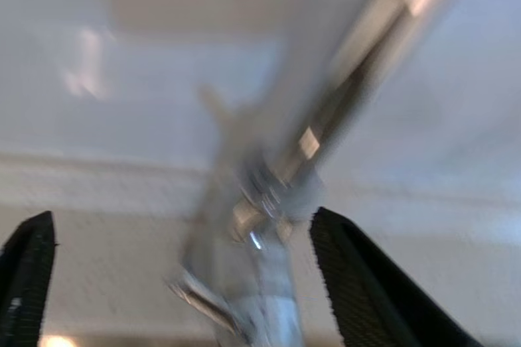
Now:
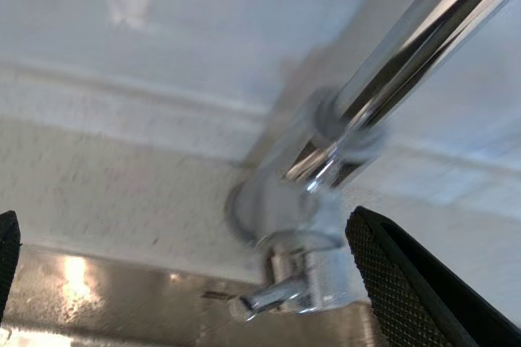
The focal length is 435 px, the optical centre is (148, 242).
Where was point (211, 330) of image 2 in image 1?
out of view
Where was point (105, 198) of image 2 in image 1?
[60, 270]
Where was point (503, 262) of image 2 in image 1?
[463, 283]
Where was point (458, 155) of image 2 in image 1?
[402, 188]
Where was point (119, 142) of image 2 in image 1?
[68, 211]
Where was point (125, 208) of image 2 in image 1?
[81, 278]
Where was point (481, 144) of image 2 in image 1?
[421, 176]
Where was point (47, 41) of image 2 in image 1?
out of view
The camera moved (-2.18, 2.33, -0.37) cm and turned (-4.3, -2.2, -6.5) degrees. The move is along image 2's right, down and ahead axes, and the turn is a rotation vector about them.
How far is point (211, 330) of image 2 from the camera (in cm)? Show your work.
In image 1: out of view, so can't triangulate
Estimated depth ≈ 44.5 cm
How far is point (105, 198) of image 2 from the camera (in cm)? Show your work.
In image 1: (60, 270)
Lens distortion: small
Without the rotation = (60, 270) rotated by (4.3, 2.2, 6.5) degrees = (77, 228)
Parallax in y = 228 - 198 = 30 px
Pixels from centre = 228 - 242 = -14 px
Depth = (focal length * move down - pixels from centre * move ahead) / parallax = (435 * 2.33 - (-14) * (-0.37)) / 30 = (1013.55 - 5.18) / 30 = 1008.37 / 30 = 33.6 cm
